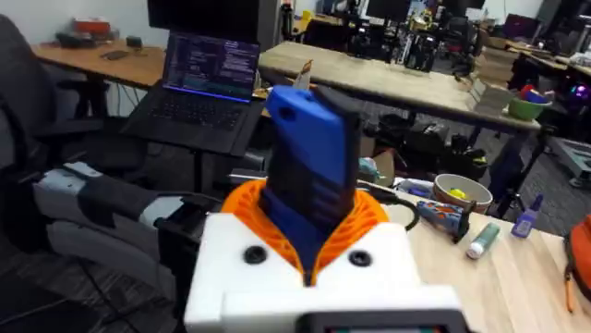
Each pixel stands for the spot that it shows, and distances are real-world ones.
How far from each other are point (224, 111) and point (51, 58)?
1196mm

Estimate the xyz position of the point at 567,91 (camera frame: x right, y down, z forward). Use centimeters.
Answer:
(349.2, -91.5, 440.4)

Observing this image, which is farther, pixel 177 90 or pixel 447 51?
pixel 447 51

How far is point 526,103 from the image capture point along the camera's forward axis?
195.2 centimetres

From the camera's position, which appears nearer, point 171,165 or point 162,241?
point 162,241

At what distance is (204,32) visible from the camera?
1.093 m

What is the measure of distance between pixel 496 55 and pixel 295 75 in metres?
1.361

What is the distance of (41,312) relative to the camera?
4.226 ft

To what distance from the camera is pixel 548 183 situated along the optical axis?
9.957 ft

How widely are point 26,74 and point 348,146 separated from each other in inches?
70.01

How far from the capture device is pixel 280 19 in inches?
116.18

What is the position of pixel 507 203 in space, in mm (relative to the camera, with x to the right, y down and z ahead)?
(1338, 275, 2175)

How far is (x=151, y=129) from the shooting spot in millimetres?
972

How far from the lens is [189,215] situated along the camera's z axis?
0.385 m

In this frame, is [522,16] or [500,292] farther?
[522,16]

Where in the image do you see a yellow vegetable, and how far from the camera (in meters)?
(457, 193), 0.926 meters

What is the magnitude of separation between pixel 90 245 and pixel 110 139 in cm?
140.4

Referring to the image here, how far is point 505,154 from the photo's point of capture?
2.238 metres
